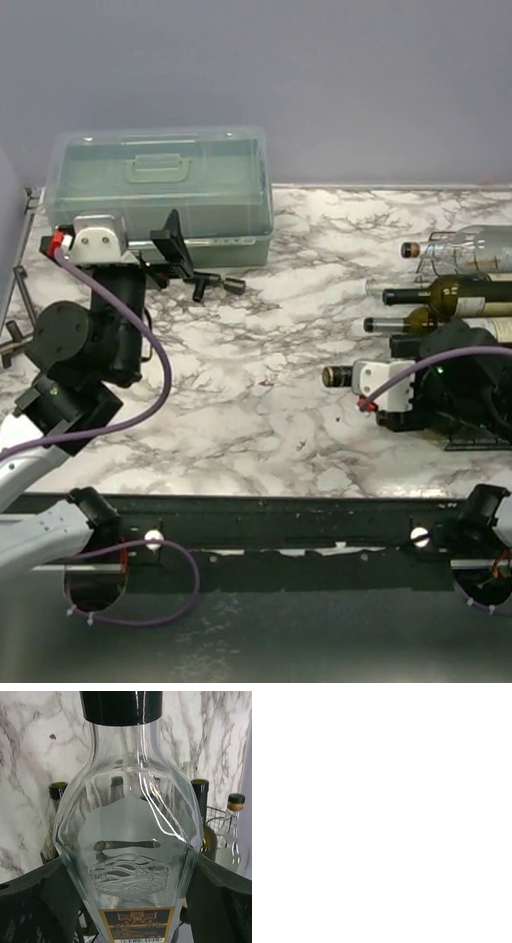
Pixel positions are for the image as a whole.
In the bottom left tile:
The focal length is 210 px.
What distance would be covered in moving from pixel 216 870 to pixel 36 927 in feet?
0.239

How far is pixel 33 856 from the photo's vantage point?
1.184ft

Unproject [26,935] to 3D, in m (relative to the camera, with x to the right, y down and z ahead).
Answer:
(-0.033, 0.040, 0.072)

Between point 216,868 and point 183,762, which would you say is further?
point 183,762

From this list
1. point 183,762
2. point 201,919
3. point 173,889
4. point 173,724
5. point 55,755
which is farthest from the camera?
point 183,762

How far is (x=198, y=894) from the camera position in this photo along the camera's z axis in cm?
9.2

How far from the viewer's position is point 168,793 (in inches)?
3.48

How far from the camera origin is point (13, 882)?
8.3 cm

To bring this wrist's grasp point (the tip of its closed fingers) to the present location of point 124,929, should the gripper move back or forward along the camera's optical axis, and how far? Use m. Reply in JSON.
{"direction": "back", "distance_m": 0.021}

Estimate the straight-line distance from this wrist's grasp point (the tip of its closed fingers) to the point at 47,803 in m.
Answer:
0.242

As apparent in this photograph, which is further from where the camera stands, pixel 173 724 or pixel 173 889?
pixel 173 724

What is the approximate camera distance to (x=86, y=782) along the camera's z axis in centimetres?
9.2

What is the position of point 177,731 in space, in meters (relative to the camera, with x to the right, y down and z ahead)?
(0.112, -0.187, 0.441)

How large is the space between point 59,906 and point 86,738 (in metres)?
0.305

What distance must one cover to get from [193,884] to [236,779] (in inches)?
25.26

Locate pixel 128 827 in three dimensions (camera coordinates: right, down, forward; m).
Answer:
(0.001, 0.005, 0.088)

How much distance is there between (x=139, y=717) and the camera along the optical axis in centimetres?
7.9

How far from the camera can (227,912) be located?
58 mm

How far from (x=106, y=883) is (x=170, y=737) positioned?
0.405 metres

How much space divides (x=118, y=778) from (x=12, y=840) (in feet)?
1.005

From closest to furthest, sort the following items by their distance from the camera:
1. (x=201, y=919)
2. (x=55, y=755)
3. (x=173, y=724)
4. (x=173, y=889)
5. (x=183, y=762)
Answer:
(x=201, y=919) < (x=173, y=889) < (x=55, y=755) < (x=173, y=724) < (x=183, y=762)

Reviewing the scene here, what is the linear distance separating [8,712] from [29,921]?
0.299m

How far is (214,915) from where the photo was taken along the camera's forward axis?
0.070m

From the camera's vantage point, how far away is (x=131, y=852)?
9.2 centimetres

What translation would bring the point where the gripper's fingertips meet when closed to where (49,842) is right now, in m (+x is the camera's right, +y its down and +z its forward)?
(-0.139, 0.023, 0.218)

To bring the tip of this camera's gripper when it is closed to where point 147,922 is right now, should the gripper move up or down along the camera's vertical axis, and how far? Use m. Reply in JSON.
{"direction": "down", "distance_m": 0.043}

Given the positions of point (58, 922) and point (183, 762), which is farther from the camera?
point (183, 762)
